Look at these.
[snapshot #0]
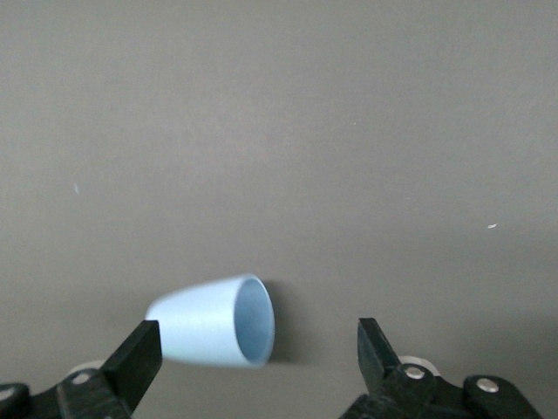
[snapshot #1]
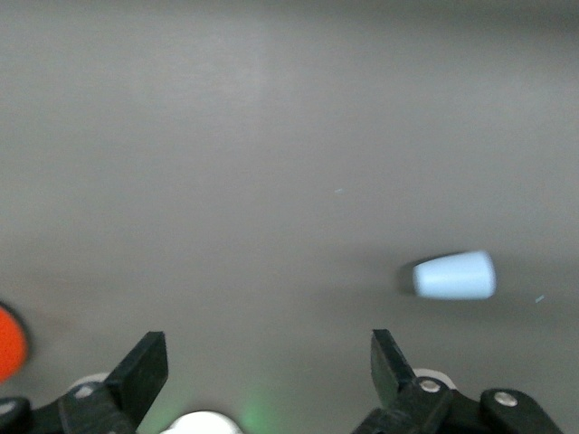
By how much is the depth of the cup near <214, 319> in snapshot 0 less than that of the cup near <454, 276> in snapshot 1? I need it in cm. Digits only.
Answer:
27.9
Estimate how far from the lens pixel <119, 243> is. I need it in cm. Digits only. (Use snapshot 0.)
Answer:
39.5
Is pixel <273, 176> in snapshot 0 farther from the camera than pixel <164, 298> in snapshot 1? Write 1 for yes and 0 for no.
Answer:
0
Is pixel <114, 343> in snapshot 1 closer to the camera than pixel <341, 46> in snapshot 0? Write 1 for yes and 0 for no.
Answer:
0
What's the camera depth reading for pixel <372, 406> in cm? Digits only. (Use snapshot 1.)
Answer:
68.9
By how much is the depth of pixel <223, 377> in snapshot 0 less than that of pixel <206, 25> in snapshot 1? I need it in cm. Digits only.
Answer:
20.0
